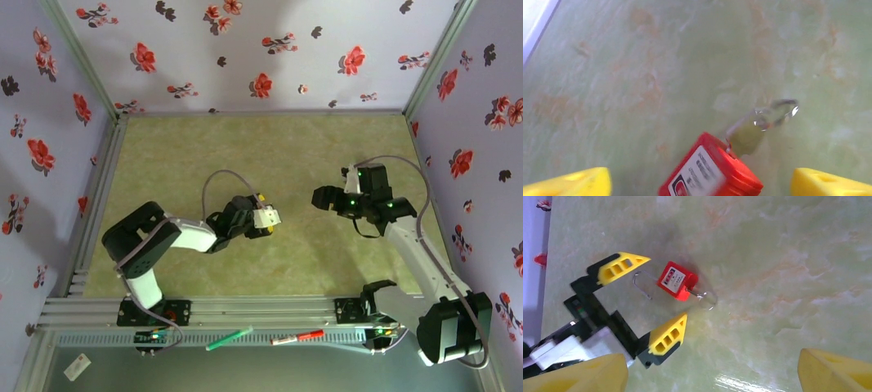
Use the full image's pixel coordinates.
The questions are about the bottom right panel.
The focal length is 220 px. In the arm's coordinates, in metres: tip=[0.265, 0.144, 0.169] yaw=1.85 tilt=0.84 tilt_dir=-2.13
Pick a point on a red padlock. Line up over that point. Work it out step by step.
Red padlock: pixel (676, 281)
Where the gripper would land: (809, 329)
Offset right in the picture ~ -0.150 m
Offset up in the picture ~ 0.059 m
Picture right, in the arm's axes = (cos(yaw), sin(yaw)) = (cos(1.85), sin(1.85)) = (-0.276, 0.961)
Picture up, in the arm's axes = (-sin(yaw), cos(yaw)) = (-0.961, -0.276)
Move = offset right * picture right + offset up * picture up = -0.150 * (-0.276, 0.961) + 0.059 * (-0.961, -0.276) = (-0.015, -0.160) m
New position = tip + move = (0.265, 0.144) + (-0.015, -0.160) = (0.250, -0.016) m
Distance to move = sqrt((-0.015)**2 + (-0.160)**2) = 0.161 m
Lined up before moving (within 0.02 m)? 0.161 >= 0.02, so no
